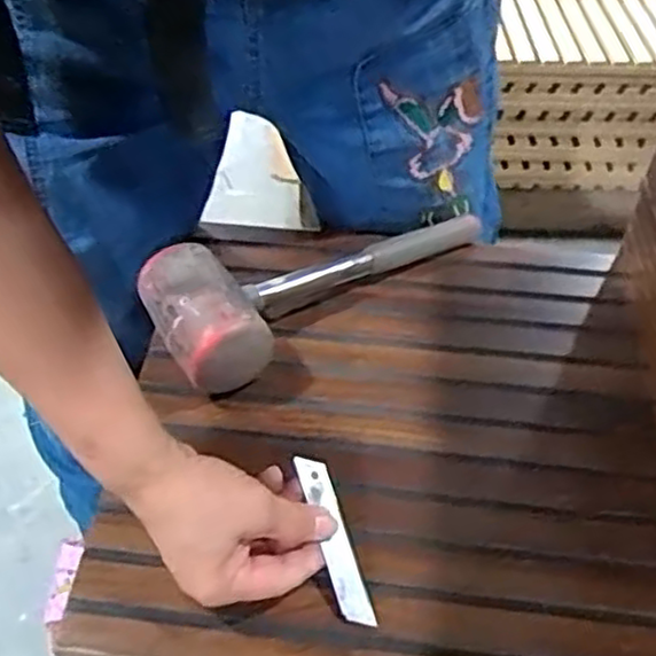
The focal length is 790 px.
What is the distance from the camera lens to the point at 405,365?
1.941 ft

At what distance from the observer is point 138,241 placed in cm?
56.9

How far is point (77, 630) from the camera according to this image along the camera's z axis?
0.445 meters

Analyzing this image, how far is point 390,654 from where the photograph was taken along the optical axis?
45.0cm

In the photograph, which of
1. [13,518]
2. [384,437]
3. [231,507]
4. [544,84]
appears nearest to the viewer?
[231,507]

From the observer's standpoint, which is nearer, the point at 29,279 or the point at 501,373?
the point at 29,279

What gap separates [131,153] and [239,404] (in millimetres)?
190

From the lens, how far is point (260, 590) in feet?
1.440

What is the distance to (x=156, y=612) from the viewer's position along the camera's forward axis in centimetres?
46.0

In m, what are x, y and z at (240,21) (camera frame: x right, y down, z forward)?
(-0.058, -0.201, 0.508)

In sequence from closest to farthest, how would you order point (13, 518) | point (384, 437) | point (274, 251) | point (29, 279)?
point (29, 279) < point (384, 437) < point (274, 251) < point (13, 518)

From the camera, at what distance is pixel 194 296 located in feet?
1.760

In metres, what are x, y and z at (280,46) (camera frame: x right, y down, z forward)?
(-0.032, -0.192, 0.530)

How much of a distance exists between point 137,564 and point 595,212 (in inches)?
40.57

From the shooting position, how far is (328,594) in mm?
474

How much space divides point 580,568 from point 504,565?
46 millimetres

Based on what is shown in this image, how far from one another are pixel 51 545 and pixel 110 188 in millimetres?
559

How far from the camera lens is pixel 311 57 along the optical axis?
1.771 feet

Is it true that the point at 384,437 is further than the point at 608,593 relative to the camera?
Yes

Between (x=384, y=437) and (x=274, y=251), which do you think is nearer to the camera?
(x=384, y=437)

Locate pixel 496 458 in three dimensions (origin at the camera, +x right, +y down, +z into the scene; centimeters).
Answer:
(11.4, 8.8, 55.1)

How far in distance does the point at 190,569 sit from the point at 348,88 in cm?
34.2

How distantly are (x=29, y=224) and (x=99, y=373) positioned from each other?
3.22 inches
